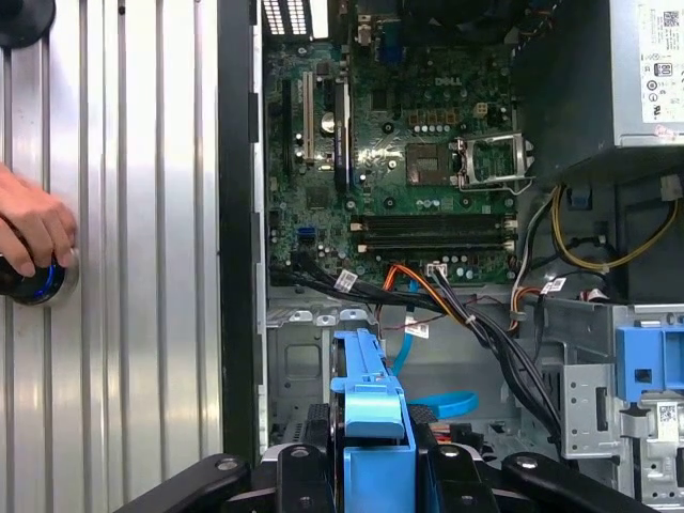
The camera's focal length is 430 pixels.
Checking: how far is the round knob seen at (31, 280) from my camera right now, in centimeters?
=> Roughly 39.1 cm.
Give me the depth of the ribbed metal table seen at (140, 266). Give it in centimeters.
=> Roughly 43.7 cm.
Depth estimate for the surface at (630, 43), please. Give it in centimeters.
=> Roughly 28.1 cm.
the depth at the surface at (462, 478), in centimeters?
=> Roughly 9.8 cm.
